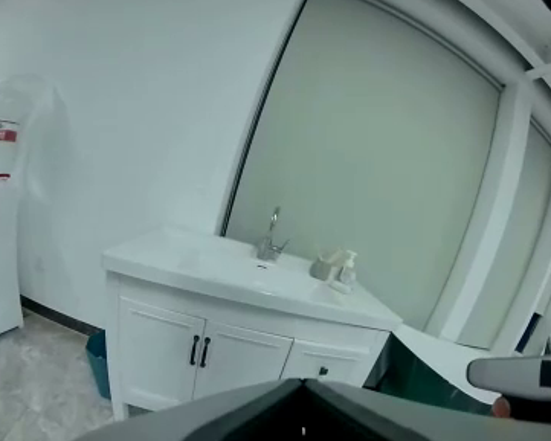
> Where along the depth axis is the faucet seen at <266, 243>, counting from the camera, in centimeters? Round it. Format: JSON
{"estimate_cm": 107}
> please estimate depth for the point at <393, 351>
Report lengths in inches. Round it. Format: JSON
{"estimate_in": 34}
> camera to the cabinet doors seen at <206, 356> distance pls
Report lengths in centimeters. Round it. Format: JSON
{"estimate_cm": 67}
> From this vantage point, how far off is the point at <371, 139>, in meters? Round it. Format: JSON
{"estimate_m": 1.27}
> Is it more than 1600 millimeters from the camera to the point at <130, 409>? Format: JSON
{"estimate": false}
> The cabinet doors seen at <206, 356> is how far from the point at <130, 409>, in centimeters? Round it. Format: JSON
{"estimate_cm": 60}
